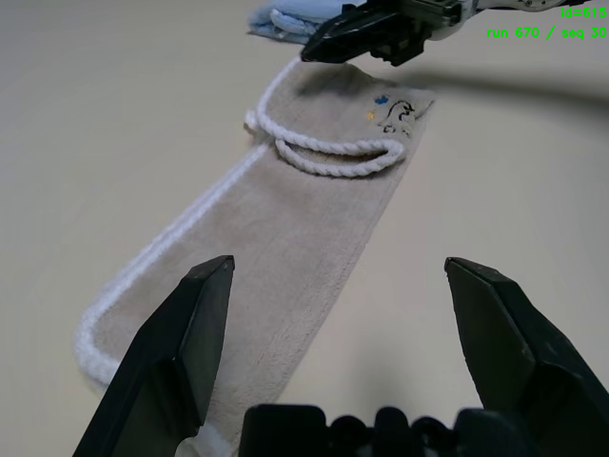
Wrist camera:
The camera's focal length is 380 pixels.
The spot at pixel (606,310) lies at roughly twenty centimetres from the camera.
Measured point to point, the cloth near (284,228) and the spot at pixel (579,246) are nineteen centimetres apart.
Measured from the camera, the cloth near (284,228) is twenty-five centimetres away.
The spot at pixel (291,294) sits twenty-two centimetres from the camera.
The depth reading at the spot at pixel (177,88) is forty-three centimetres.
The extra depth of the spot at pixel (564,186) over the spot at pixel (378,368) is eight centimetres.
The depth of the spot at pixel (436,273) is twenty-three centimetres.
